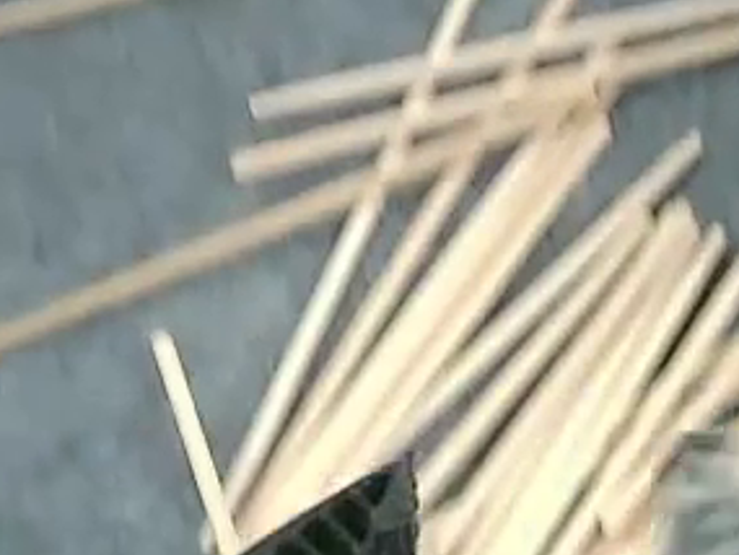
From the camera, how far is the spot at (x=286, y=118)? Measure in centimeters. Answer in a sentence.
From where the picture was taken, the spot at (x=286, y=118) is about 31.6 centimeters away.

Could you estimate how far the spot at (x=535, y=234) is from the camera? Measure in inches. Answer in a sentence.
In camera coordinates, the spot at (x=535, y=234) has a depth of 11.9 inches.

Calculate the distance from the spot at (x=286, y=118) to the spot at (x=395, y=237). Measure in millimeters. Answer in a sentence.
Taking depth into account, the spot at (x=286, y=118) and the spot at (x=395, y=237) are 43 millimeters apart.

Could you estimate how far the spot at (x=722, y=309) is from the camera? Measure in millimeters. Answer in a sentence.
In this image, the depth of the spot at (x=722, y=309) is roughly 289 millimeters.

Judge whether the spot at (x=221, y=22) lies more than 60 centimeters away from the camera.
no

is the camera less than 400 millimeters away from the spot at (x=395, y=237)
yes

